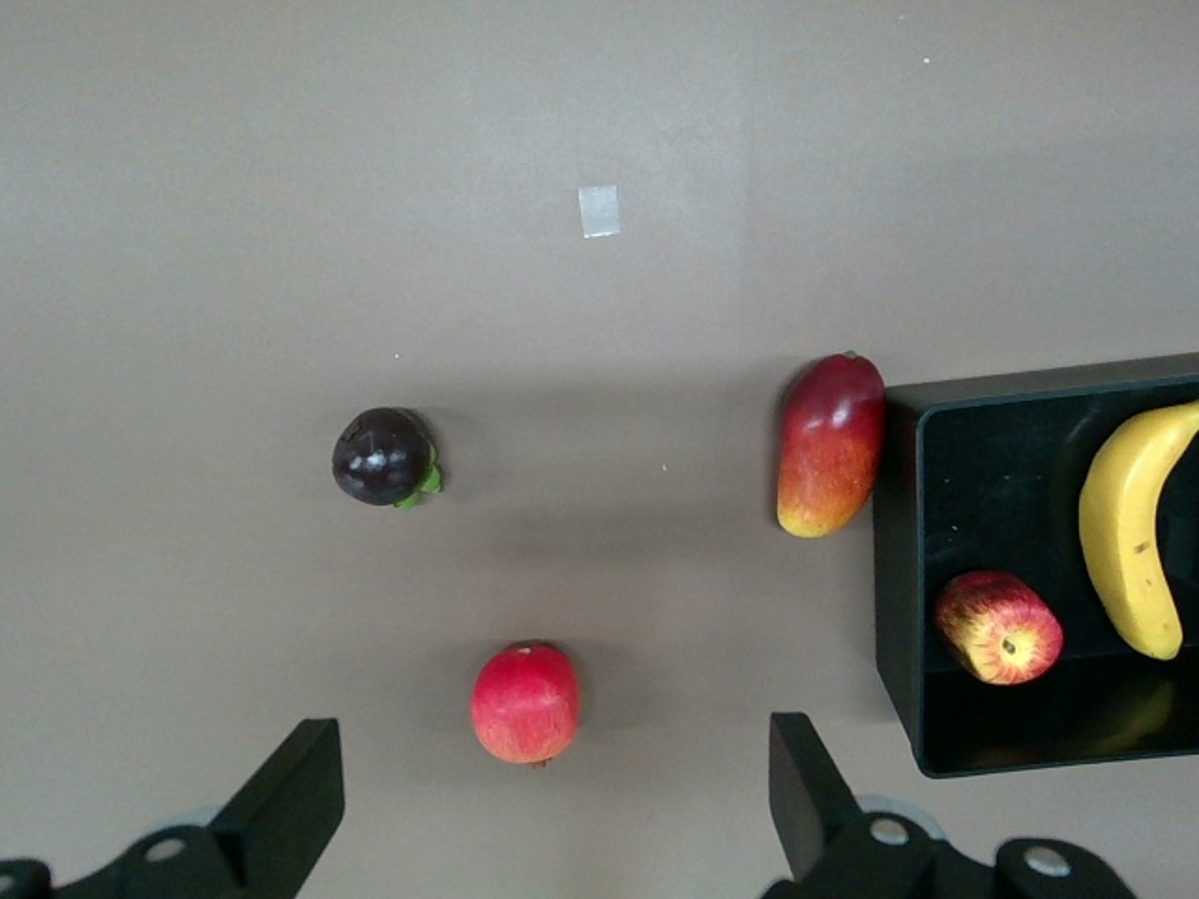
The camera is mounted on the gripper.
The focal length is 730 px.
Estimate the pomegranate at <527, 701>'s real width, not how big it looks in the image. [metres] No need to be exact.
0.08 m
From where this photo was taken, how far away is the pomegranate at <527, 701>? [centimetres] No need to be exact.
48 cm
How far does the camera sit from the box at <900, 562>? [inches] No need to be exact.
18 in
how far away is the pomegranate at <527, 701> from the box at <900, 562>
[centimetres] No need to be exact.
26 cm
